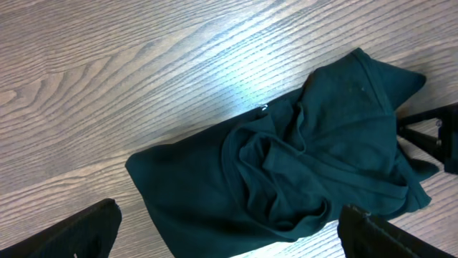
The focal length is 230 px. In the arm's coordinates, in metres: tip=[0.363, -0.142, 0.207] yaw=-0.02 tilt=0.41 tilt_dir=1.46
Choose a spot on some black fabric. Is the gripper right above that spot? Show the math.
Black fabric: at (245, 186)
Going straight down, the gripper lands at: (222, 152)
Error right in the picture ≈ 0.027 m
Error up in the picture ≈ -0.039 m
Picture right, in the arm's axes = (cos(yaw), sin(yaw)) = (cos(-0.02), sin(-0.02)) = (1.000, -0.020)
Picture up, in the arm's axes = (-sin(yaw), cos(yaw)) = (0.020, 1.000)
Move = error right · picture right + error up · picture up = 0.027 · (1.000, -0.020) + (-0.039) · (0.020, 1.000) = (0.026, -0.040) m
New position = tip + move = (0.363, -0.142) + (0.026, -0.040) = (0.389, -0.182) m
Distance to move = √(0.026² + (-0.040)²) = 0.048 m
Lined up (within 0.02 m)? 0.048 ≥ 0.02, so no
